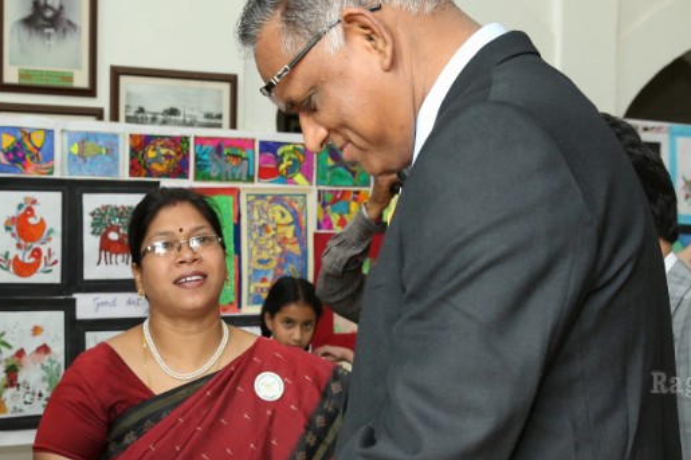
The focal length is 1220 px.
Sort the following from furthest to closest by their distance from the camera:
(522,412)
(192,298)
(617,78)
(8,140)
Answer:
(617,78), (8,140), (192,298), (522,412)

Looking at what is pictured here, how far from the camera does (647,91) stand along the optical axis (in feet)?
28.5

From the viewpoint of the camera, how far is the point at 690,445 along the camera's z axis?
1.91 m

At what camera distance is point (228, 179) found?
5322 millimetres

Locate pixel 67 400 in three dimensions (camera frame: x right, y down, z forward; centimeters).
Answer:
(-62, 38, 266)

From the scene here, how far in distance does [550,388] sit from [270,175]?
411 cm

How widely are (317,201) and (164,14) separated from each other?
3.54ft

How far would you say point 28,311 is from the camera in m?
4.83

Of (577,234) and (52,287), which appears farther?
(52,287)

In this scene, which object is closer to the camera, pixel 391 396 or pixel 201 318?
pixel 391 396

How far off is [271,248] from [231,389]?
2708mm

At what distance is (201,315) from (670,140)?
14.5 ft

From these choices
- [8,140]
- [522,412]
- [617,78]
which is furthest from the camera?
[617,78]

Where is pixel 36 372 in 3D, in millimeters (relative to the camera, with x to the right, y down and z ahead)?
(-1256, 576, 4837)

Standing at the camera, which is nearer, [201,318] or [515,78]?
[515,78]

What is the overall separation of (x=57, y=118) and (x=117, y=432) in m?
2.52

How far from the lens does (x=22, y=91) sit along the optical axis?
508cm

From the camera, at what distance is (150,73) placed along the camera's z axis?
5.40 meters

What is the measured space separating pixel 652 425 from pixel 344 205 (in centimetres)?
422

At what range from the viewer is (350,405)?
1.51 meters

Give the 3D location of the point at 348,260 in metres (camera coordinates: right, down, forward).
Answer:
(0.00, 0.06, 2.48)

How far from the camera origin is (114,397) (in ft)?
8.75

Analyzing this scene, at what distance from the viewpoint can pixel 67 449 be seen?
2.61 meters
